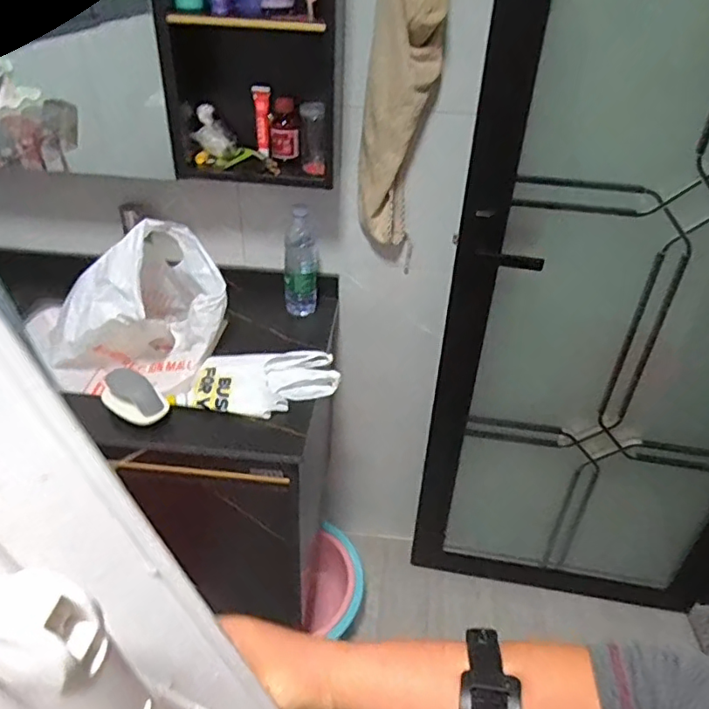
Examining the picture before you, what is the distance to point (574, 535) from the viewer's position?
132.8 centimetres

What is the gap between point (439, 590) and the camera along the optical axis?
141.6cm

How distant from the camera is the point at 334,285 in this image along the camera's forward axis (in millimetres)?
1124

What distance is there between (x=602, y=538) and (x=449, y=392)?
534mm

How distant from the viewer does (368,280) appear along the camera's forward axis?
1.13 m

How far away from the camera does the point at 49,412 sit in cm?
20.1

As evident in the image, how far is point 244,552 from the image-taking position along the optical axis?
92.9 cm

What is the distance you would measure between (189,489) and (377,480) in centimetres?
60.9

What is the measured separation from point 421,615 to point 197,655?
1.24 m

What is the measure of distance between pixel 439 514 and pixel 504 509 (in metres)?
0.15

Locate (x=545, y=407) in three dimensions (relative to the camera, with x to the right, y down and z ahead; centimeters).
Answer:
(38.2, 10.6, 113.1)

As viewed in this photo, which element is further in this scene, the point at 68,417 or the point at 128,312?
the point at 128,312

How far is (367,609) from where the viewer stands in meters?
1.38

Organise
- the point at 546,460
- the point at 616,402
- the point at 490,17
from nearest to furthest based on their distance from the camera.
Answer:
the point at 490,17
the point at 616,402
the point at 546,460

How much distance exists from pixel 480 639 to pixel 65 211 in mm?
1122

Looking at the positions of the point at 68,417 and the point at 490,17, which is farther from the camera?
the point at 490,17

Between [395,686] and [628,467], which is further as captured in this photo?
[628,467]

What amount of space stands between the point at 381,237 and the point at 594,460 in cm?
64.9

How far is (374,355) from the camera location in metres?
1.23

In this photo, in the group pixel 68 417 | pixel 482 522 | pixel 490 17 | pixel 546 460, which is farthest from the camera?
pixel 482 522

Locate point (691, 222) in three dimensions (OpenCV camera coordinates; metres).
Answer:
(0.565, -0.222, 0.946)

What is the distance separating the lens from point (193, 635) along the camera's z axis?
0.915 ft

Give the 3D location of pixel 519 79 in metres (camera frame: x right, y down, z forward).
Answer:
(0.233, -0.388, 0.796)
